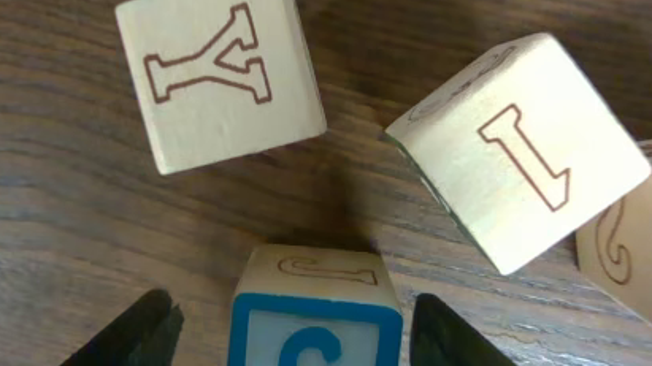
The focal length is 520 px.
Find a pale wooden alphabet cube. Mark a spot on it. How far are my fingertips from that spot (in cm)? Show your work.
Where the fingertips would meet: at (287, 318), depth ≈ 9.5 cm
Pale wooden alphabet cube: at (521, 148), depth ≈ 8.5 cm
Forward = object depth - fingertip depth = 8.5 - 9.5 = -1.0 cm
Right of the fingertips ≈ 3.9 cm
Down from the fingertips ≈ -3.2 cm
Total distance = sqrt(forward^2 + right^2 + down^2) = sqrt((-1.0)^2 + 3.9^2 + (-3.2)^2) = 5.1 cm
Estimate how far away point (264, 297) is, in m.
0.089
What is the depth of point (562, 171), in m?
0.085
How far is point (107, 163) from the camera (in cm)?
12.2
